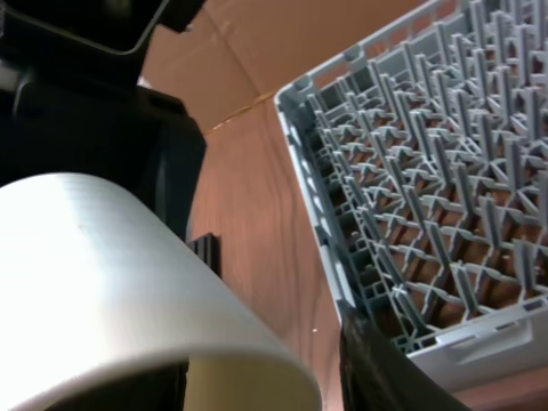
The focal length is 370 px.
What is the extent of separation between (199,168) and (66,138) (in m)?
0.051

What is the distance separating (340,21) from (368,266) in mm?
546

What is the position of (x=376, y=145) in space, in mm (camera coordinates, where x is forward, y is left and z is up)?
(556, -151, 89)

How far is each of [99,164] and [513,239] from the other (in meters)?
0.407

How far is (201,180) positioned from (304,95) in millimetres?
288

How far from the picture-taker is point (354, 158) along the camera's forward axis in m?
0.573

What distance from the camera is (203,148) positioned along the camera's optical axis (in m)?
0.160

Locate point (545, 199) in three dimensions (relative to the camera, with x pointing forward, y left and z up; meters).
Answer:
(0.389, -0.278, 0.006)

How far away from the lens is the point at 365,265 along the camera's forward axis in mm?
460

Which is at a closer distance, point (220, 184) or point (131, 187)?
point (131, 187)

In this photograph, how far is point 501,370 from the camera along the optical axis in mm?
326

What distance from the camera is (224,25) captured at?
2.415 ft

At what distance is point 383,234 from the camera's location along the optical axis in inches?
18.58

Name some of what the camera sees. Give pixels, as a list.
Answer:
- cup wall (70,274)

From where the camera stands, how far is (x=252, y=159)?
738 millimetres

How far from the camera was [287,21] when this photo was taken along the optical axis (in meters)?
0.745

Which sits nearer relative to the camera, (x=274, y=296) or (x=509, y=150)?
(x=509, y=150)

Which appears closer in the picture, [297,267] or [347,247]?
[347,247]
